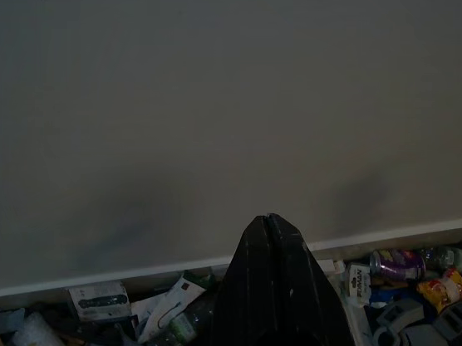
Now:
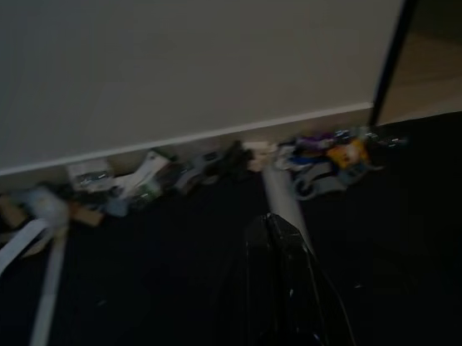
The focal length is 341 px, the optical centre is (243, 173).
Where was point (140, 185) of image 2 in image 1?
[165, 322]
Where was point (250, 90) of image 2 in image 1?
[328, 211]
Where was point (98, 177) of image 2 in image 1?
[109, 303]
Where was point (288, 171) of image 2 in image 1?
[364, 308]
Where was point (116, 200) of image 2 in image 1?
[134, 344]
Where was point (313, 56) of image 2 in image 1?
[423, 176]
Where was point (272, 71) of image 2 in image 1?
[364, 193]
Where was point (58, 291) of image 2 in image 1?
out of view
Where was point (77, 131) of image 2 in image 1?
[86, 255]
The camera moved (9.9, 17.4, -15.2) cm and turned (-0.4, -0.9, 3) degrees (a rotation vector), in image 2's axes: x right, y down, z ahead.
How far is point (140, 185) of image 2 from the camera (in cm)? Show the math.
Same point in image 1: (165, 322)
Lens distortion: small
Without the rotation = (165, 322) rotated by (0.4, 0.9, -3) degrees = (179, 322)
Shift in y = 322 - 185 = 137 px
Pixels from centre = 322 - 173 = 149 px
Depth = (focal length * move down - pixels from centre * move ahead) / shift = (341 * 17.4 - 149 * (-15.2)) / 137 = (5933.4 - (-2264.8)) / 137 = 8198.2 / 137 = 59.8 cm
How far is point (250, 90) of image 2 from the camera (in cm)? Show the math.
Same point in image 1: (328, 211)
Lens distortion: small
Without the rotation = (328, 211) rotated by (0.4, 0.9, -3) degrees = (335, 204)
Shift in y = 204 - 90 = 114 px
Pixels from centre = 204 - 173 = 31 px
Depth = (focal length * move down - pixels from centre * move ahead) / shift = (341 * 17.4 - 31 * (-15.2)) / 114 = (5933.4 - (-471.2)) / 114 = 6404.6 / 114 = 56.2 cm
